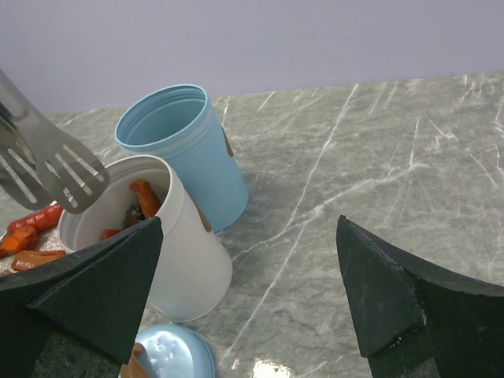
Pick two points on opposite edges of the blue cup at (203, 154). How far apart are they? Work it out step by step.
Real size ≈ 17.7 cm
Edge pixels: (141, 99), (248, 194)
Size in pixels = √((248 - 141)² + (194 - 99)²) = 143 px
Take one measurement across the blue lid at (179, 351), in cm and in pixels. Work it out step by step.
Real size ≈ 6.2 cm
Edge pixels: (145, 351), (209, 351)
Size in pixels = 209 - 145 = 64 px
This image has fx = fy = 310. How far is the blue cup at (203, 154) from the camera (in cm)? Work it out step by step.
Depth = focal length × real size / size in pixels = 310 × 17.7 / 143 = 38.4 cm
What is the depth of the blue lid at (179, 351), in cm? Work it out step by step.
Depth = focal length × real size / size in pixels = 310 × 6.2 / 64 = 30.0 cm
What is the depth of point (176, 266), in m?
0.273
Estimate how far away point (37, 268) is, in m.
0.086
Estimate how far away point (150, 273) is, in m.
0.134
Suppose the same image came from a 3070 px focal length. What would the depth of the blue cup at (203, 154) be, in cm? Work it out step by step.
Depth = focal length × real size / size in pixels = 3070 × 17.7 / 143 = 380.0 cm
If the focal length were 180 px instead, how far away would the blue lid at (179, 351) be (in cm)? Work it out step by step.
Depth = focal length × real size / size in pixels = 180 × 6.2 / 64 = 17.4 cm
